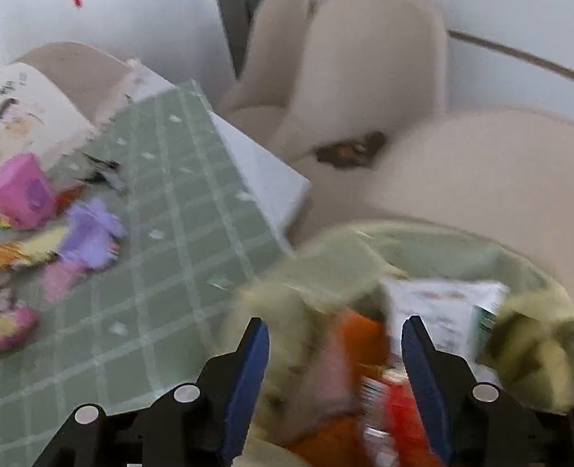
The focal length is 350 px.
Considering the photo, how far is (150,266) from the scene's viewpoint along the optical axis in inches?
12.29

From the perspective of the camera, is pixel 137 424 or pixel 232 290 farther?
pixel 232 290

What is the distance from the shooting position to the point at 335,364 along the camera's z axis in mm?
194

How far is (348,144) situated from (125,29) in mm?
1686

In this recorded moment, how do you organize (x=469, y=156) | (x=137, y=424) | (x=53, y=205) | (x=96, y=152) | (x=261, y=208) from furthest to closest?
1. (x=96, y=152)
2. (x=53, y=205)
3. (x=261, y=208)
4. (x=469, y=156)
5. (x=137, y=424)

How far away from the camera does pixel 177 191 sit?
0.388 metres

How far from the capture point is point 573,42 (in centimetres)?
46.0

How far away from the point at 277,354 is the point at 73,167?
0.522 m

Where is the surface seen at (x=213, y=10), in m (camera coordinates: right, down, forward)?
(-0.515, -1.410, 1.890)

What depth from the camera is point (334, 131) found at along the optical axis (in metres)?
0.963

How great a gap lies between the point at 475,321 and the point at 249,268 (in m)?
0.177

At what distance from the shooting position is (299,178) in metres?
0.364

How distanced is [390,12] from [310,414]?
0.838 m

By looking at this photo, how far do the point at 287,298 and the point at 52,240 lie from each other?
311 mm

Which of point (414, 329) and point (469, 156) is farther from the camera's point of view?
point (469, 156)

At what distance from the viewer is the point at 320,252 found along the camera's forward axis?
0.233m

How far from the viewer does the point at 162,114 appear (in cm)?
58.3

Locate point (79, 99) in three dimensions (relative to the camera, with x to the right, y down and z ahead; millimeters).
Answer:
(-467, -291, 638)

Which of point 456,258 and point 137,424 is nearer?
point 137,424

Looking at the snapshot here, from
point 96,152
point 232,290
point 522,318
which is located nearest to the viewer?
point 522,318

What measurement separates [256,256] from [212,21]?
86.41 inches

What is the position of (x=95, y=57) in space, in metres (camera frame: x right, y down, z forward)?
(-0.540, -0.473, 0.769)

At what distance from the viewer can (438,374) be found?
81 mm
